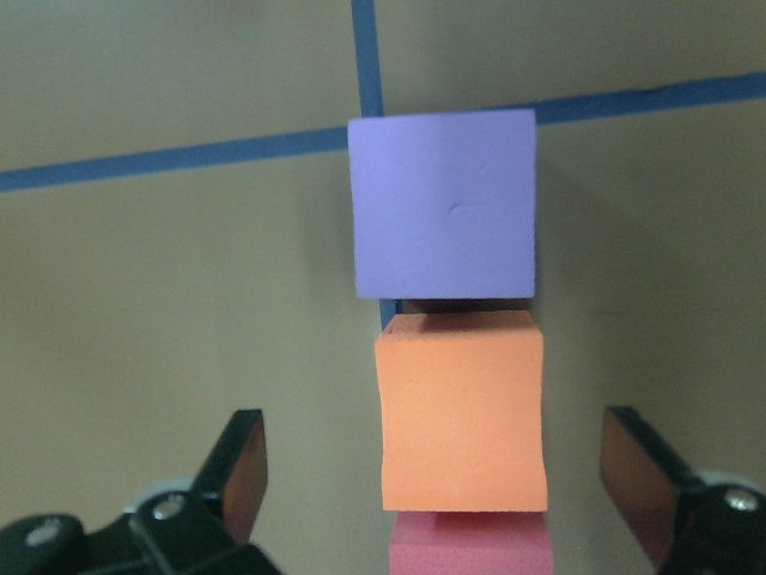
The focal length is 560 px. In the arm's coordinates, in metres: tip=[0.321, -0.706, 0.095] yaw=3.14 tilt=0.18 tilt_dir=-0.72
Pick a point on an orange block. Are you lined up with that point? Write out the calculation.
Orange block: at (459, 374)
Spot straight below the gripper: (441, 390)
Error right in the picture ≈ 0.006 m
Error up in the picture ≈ 0.006 m
Picture right, in the arm's axes = (cos(yaw), sin(yaw)) = (cos(3.14), sin(3.14)) = (-1.000, 0.002)
Picture up, in the arm's axes = (-sin(yaw), cos(yaw)) = (-0.002, -1.000)
Move = error right × picture right + error up × picture up = 0.006 × (-1.000, 0.002) + 0.006 × (-0.002, -1.000) = (-0.006, -0.006) m
Goal = tip + move = (0.321, -0.706) + (-0.006, -0.006) = (0.315, -0.712) m
Length of the move = √((-0.006)² + (-0.006)²) = 0.008 m
Lined up (within 0.02 m)? 0.008 < 0.02, so yes
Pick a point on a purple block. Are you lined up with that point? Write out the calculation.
Purple block: at (443, 182)
Spot straight below the gripper: (441, 390)
Error right in the picture ≈ 0.002 m
Error up in the picture ≈ 0.069 m
Picture right, in the arm's axes = (cos(yaw), sin(yaw)) = (cos(3.14), sin(3.14)) = (-1.000, 0.002)
Picture up, in the arm's axes = (-sin(yaw), cos(yaw)) = (-0.002, -1.000)
Move = error right × picture right + error up × picture up = 0.002 × (-1.000, 0.002) + 0.069 × (-0.002, -1.000) = (-0.002, -0.069) m
Goal = tip + move = (0.321, -0.706) + (-0.002, -0.069) = (0.319, -0.775) m
Length of the move = √((-0.002)² + (-0.069)²) = 0.069 m
Lined up (within 0.02 m)? 0.069 ≥ 0.02, so no
